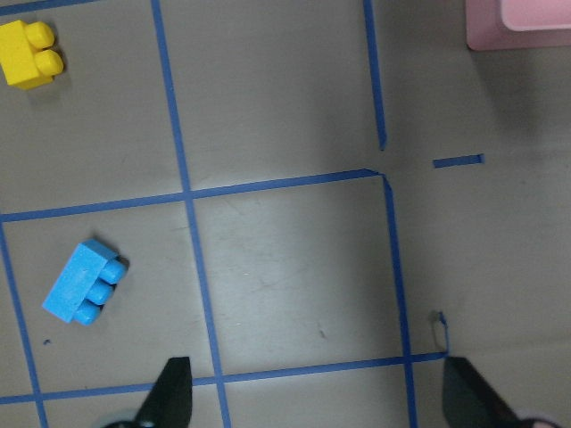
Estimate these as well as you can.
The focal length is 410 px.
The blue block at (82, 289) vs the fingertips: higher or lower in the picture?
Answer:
higher
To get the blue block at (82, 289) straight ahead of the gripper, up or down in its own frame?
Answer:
down
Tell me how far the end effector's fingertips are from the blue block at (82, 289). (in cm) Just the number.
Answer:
41.3
